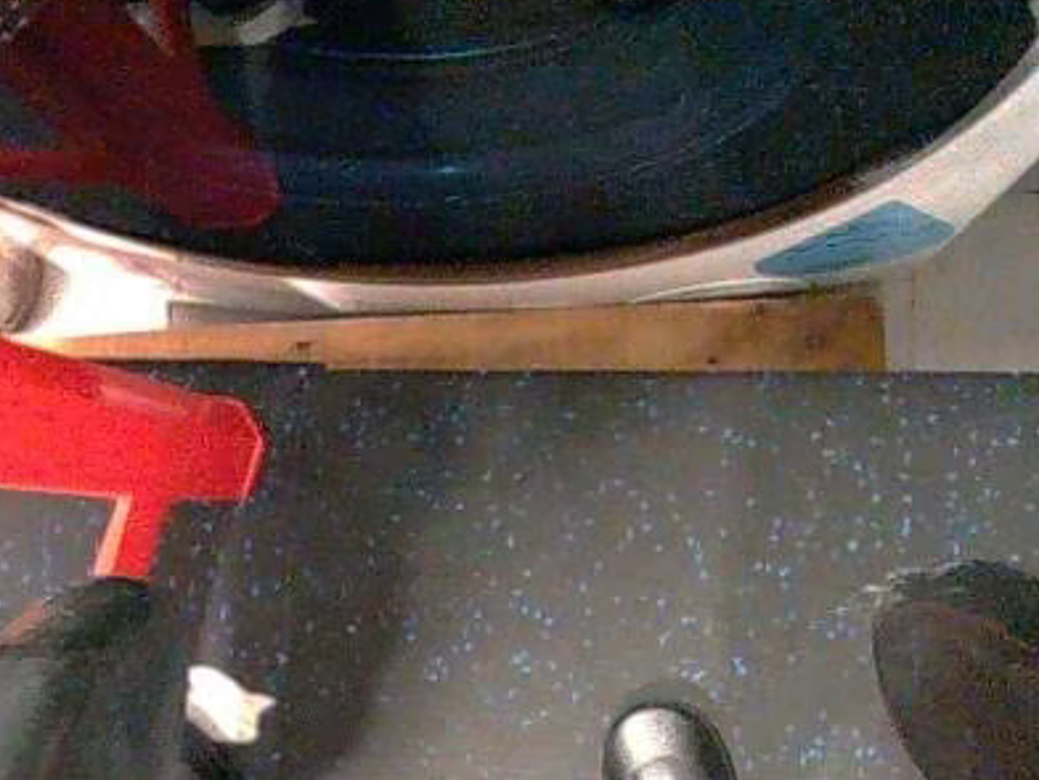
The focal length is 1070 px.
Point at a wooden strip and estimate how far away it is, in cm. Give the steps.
Pixel: (804, 332)
Edge pixels: (136, 331), (881, 331)
Size in pixels = 881 - 136 = 745 px
True size ≈ 49.4 cm
Distance from the camera = focal length * true size / size in pixels = 1070 * 49.4 / 745 = 71.0 cm
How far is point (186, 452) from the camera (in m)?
0.591
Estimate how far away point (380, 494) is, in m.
0.655
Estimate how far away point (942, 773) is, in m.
0.092
